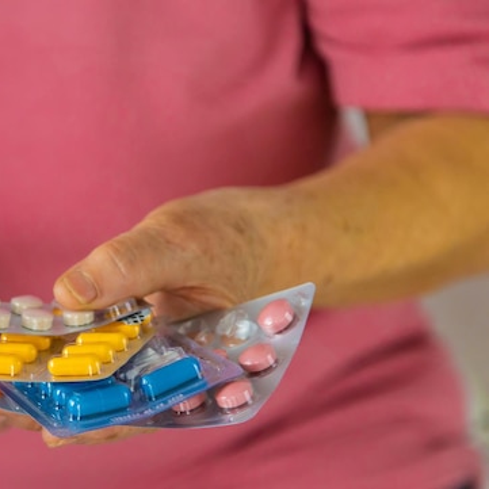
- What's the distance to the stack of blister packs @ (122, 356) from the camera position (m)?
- 0.576 metres.
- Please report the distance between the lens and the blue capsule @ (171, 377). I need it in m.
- It's roughly 0.568 metres from the lens.
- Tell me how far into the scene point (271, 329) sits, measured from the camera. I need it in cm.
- About 59.6 centimetres from the camera.
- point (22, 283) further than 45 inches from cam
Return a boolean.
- False
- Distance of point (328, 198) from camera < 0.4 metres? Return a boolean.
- False
